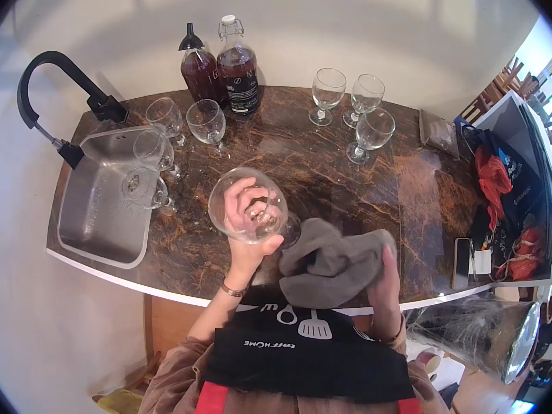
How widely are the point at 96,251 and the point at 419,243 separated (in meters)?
0.995

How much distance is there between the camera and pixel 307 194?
0.490 m

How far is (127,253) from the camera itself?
53.9cm

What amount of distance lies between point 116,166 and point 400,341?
1.114 metres

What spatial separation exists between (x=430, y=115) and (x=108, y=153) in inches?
46.92

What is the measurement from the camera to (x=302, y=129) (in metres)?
0.533

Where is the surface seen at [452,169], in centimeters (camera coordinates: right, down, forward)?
(57.5, -12.1, 50.9)

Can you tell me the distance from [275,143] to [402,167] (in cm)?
35.3

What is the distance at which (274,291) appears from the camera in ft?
1.415

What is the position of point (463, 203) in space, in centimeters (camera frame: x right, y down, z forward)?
(59.1, -1.1, 47.8)

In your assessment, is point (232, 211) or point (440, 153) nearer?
point (232, 211)

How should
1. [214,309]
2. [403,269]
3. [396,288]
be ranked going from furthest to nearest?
[403,269] > [214,309] > [396,288]

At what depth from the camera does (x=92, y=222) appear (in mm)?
617

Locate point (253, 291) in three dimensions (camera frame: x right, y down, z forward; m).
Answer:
(-0.049, 0.190, 0.450)

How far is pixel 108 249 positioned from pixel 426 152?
1070mm

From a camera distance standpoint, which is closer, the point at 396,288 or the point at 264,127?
the point at 396,288

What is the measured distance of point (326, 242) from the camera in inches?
10.10

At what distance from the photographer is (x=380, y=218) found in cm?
47.4

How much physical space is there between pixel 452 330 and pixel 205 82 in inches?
37.78

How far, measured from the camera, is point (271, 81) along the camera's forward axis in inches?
22.37

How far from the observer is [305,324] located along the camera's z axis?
26.7 centimetres

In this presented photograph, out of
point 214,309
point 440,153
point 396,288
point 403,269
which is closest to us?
point 396,288
